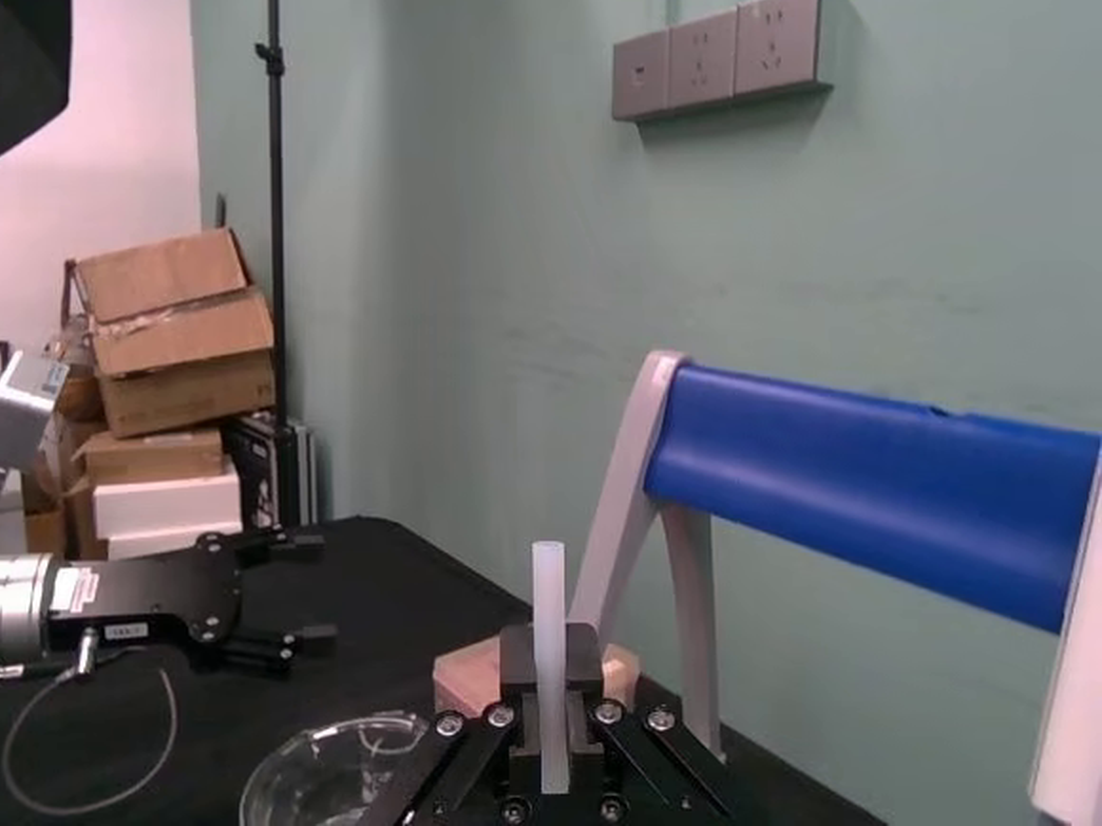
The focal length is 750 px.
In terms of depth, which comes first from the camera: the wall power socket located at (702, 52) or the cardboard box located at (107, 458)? The wall power socket.
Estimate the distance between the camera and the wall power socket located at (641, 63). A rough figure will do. 83 cm.
